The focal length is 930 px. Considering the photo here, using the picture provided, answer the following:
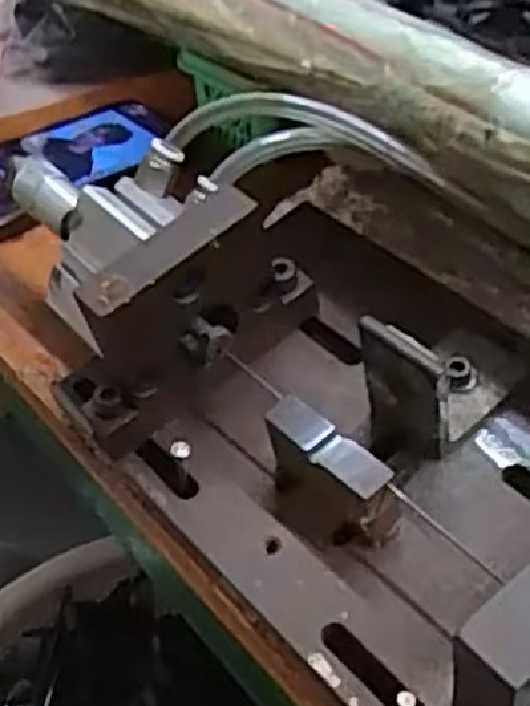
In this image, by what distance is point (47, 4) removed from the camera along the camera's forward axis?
0.665m

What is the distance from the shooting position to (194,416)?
1.204 ft

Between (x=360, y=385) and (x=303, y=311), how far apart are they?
0.041 m

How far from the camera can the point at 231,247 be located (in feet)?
1.116

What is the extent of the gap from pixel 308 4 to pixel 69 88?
1.099 ft

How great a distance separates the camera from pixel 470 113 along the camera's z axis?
1.072 ft

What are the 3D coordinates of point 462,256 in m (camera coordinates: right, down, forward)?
(0.088, -0.042, 0.432)

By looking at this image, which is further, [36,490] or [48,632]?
[36,490]

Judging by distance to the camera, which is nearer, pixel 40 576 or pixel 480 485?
pixel 480 485

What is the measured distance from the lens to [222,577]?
1.072 ft

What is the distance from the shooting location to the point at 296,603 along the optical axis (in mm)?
310

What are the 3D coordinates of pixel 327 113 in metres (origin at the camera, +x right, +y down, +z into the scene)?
(0.022, -0.087, 0.353)

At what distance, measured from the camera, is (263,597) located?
31.3cm

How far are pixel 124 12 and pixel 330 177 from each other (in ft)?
0.414

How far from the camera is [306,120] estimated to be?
359 millimetres

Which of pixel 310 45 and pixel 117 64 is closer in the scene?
pixel 310 45

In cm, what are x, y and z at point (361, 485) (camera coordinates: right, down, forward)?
(3.1, 4.2, 29.8)

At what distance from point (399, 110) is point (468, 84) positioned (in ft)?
0.098

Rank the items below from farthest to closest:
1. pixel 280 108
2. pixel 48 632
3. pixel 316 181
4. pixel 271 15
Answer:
1. pixel 48 632
2. pixel 316 181
3. pixel 271 15
4. pixel 280 108

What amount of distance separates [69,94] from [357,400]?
1.340 ft

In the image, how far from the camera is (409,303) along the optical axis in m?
0.379

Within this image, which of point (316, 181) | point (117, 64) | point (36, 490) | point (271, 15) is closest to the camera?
point (271, 15)

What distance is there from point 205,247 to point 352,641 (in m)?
0.142
